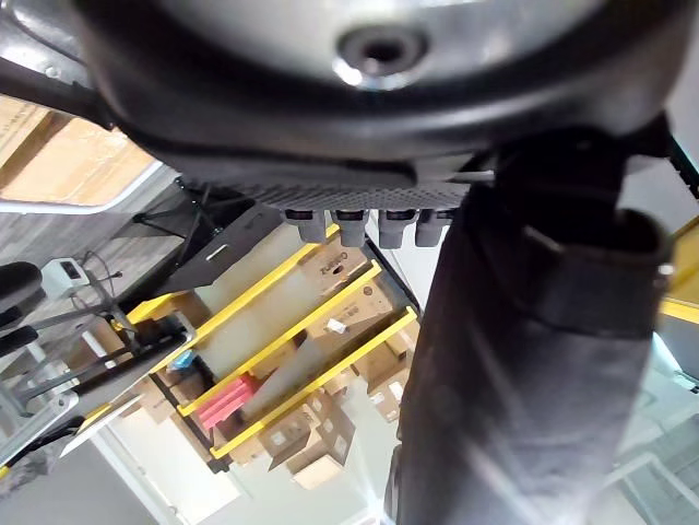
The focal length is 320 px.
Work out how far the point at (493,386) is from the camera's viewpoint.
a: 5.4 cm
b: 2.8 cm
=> a
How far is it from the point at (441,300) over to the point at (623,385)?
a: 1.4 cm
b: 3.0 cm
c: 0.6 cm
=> b
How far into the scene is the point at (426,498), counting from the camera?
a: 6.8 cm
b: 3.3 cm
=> a
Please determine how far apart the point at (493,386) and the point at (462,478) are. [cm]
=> 2.0 cm
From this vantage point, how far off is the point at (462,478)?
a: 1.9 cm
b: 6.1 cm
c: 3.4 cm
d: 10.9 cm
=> b
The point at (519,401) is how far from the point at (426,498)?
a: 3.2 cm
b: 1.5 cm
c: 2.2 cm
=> a
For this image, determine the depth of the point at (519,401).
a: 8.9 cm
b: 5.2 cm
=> b
